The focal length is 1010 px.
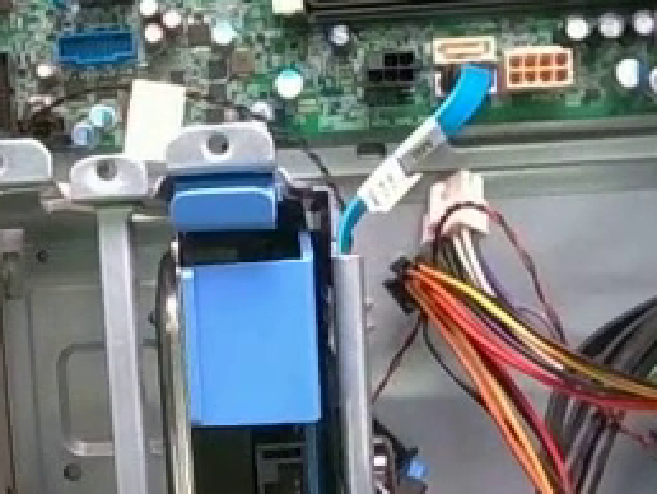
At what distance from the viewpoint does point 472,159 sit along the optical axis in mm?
316

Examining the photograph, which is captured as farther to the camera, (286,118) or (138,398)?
(286,118)

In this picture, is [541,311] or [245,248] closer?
[245,248]

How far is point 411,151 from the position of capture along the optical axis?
0.839 ft

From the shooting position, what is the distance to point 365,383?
0.176 m

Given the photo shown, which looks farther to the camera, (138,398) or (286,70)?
(286,70)

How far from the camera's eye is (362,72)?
301mm

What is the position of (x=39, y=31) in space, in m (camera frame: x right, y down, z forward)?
(-0.087, -0.065, 0.301)

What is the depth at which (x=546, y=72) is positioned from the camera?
30.0 cm

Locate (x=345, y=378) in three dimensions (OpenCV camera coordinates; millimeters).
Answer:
(3, 23, 175)

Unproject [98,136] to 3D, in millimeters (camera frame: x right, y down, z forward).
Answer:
(-69, -33, 300)

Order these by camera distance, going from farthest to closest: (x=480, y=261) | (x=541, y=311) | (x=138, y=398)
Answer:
1. (x=541, y=311)
2. (x=480, y=261)
3. (x=138, y=398)

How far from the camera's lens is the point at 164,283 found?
168 mm

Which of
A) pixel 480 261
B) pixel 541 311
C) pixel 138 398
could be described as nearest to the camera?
pixel 138 398

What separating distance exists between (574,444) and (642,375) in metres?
0.027

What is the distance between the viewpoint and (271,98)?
1.000ft

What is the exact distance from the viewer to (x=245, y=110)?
0.302m

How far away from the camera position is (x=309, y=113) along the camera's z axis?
0.306 metres

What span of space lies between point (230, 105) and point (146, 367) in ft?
0.476

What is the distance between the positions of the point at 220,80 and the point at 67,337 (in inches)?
3.73

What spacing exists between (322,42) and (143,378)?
0.161m

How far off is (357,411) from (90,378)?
16.4 centimetres

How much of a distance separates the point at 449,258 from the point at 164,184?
6.02 inches
